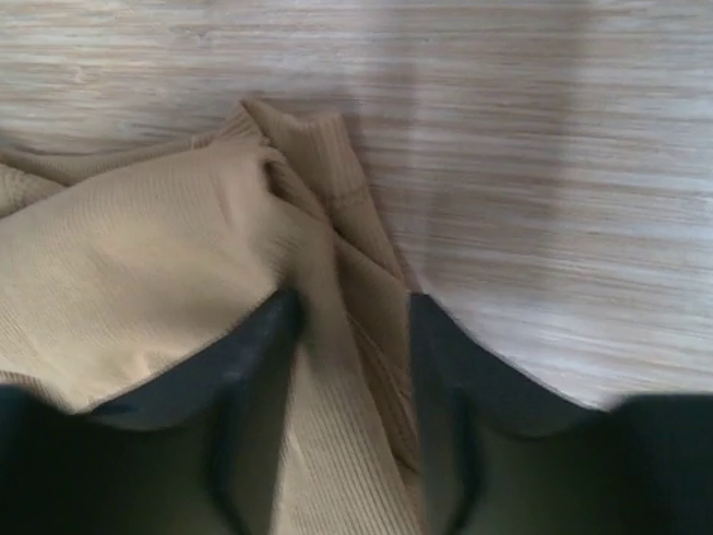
Let me know the depth of the surface at (x=658, y=169).
0.123 metres.

Next, the distance between the surface at (x=188, y=229) and the surface at (x=497, y=95).
0.083 metres.

Find the depth of the surface at (x=317, y=53).
0.140 metres.

Find the distance between the surface at (x=469, y=296) and the camera.
0.157 metres.

Work out how far the surface at (x=497, y=95) is from the camera's viewpoint.
0.128 metres.

Distance of the surface at (x=315, y=367) from the lens?
0.148 metres.

Guess how far the surface at (x=294, y=122) is from the lens.
0.147 metres.

Measure the surface at (x=469, y=296) to the surface at (x=317, y=53), straight line.
0.073 metres.

